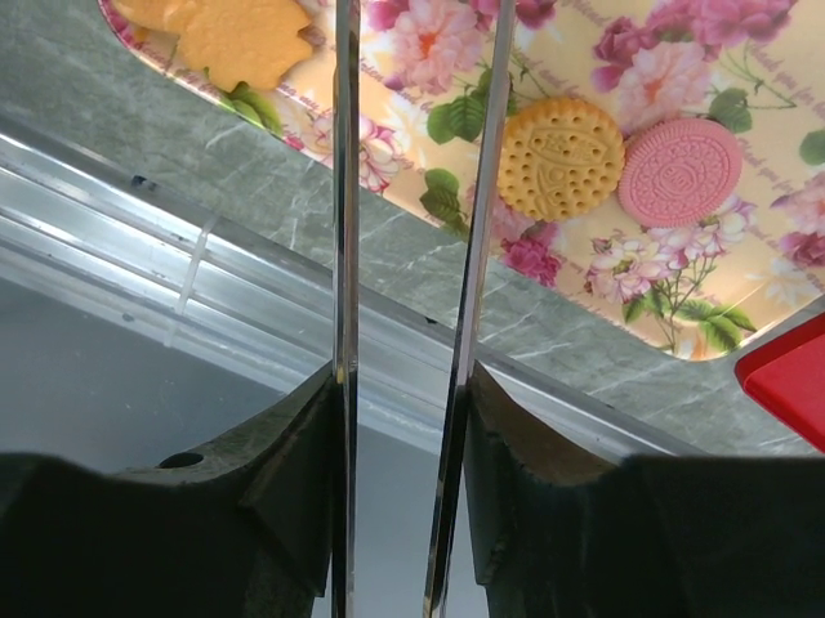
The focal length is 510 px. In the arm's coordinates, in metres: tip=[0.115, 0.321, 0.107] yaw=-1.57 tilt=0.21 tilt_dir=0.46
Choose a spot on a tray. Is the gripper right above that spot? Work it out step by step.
Tray: pixel (698, 289)
Where the gripper would land: (428, 230)
Gap right in the image ≈ 0.123 m
Gap up in the image ≈ -0.034 m
Image right, in the arm's axes = (cos(yaw), sin(yaw)) = (cos(-1.57), sin(-1.57)) = (0.001, -1.000)
Image up, in the arm's axes = (-sin(yaw), cos(yaw)) = (1.000, 0.001)
Move = gap right × image right + gap up × image up = 0.123 × (0.001, -1.000) + (-0.034) × (1.000, 0.001) = (-0.034, -0.123) m
New position = tip + move = (0.115, 0.321) + (-0.034, -0.123) = (0.081, 0.198) m
Length of the move = √((-0.034)² + (-0.123)²) = 0.128 m
Lined up (within 0.02 m)? 0.128 ≥ 0.02, so no
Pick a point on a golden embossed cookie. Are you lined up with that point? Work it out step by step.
Golden embossed cookie: pixel (562, 151)
Where the gripper would land: (428, 230)
Gap right in the image ≈ 0.048 m
Gap up in the image ≈ 0.036 m
Image right, in the arm's axes = (cos(yaw), sin(yaw)) = (cos(-1.57), sin(-1.57)) = (0.001, -1.000)
Image up, in the arm's axes = (-sin(yaw), cos(yaw)) = (1.000, 0.001)
Move = gap right × image right + gap up × image up = 0.048 × (0.001, -1.000) + 0.036 × (1.000, 0.001) = (0.036, -0.048) m
New position = tip + move = (0.115, 0.321) + (0.036, -0.048) = (0.151, 0.273) m
Length of the move = √(0.036² + (-0.048)²) = 0.060 m
Lined up (within 0.02 m)? 0.060 ≥ 0.02, so no
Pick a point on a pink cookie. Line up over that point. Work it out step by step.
Pink cookie: pixel (683, 168)
Where the gripper would land: (428, 230)
Gap right in the image ≈ 0.095 m
Gap up in the image ≈ 0.029 m
Image right, in the arm's axes = (cos(yaw), sin(yaw)) = (cos(-1.57), sin(-1.57)) = (0.001, -1.000)
Image up, in the arm's axes = (-sin(yaw), cos(yaw)) = (1.000, 0.001)
Move = gap right × image right + gap up × image up = 0.095 × (0.001, -1.000) + 0.029 × (1.000, 0.001) = (0.029, -0.095) m
New position = tip + move = (0.115, 0.321) + (0.029, -0.095) = (0.144, 0.226) m
Length of the move = √(0.029² + (-0.095)²) = 0.099 m
Already lined up (within 0.02 m)? 0.099 ≥ 0.02, so no
